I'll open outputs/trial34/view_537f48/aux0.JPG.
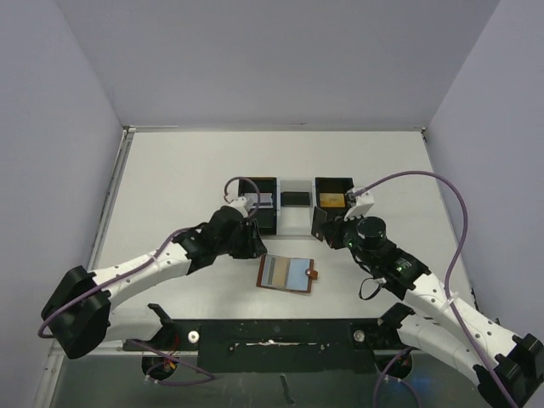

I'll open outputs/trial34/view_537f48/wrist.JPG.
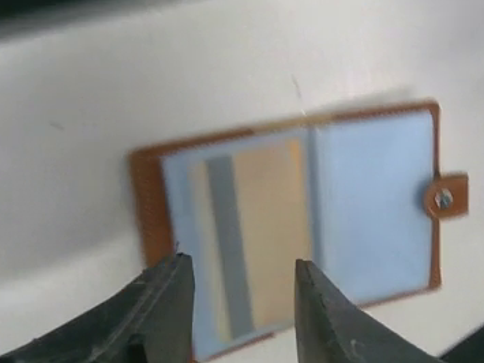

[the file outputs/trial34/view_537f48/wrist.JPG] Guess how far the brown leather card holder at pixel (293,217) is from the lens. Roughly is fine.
25 centimetres
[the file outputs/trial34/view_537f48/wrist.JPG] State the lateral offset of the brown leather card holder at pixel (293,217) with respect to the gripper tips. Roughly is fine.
right by 2 centimetres
